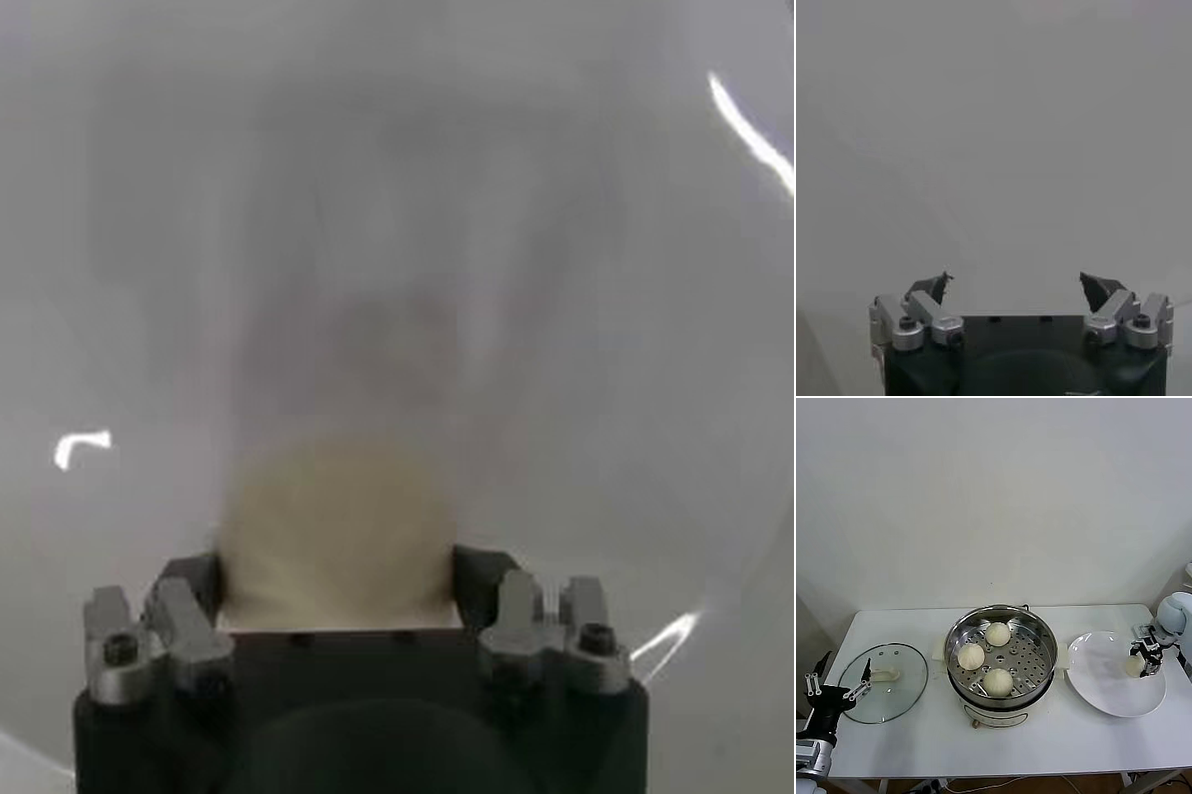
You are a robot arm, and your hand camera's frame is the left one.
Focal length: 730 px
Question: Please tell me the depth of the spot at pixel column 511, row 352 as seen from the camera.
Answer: Maybe 25.0 centimeters.

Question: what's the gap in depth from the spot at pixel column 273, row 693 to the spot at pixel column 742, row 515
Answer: Just about 12.2 centimeters.

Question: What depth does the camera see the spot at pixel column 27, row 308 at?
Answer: 20.9 centimeters, roughly.

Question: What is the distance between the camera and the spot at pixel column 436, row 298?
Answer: That's 24.2 centimeters.

